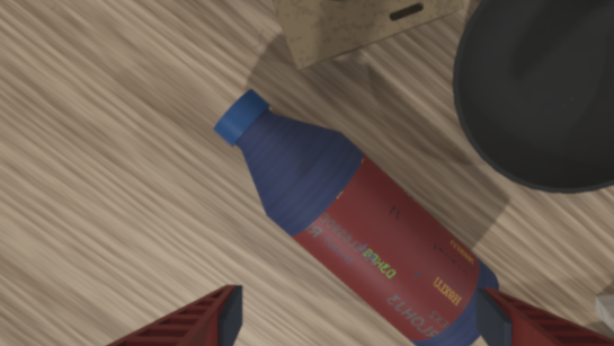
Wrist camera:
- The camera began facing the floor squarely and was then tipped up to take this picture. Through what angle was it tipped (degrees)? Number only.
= 16
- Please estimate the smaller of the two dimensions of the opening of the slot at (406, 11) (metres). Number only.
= 0.004
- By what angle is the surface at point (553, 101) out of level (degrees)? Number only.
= 0
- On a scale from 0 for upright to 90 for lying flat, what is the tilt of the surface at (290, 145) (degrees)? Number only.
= 51
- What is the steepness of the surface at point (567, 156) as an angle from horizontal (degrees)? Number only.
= 37
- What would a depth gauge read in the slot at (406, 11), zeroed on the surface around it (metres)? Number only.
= 0.006
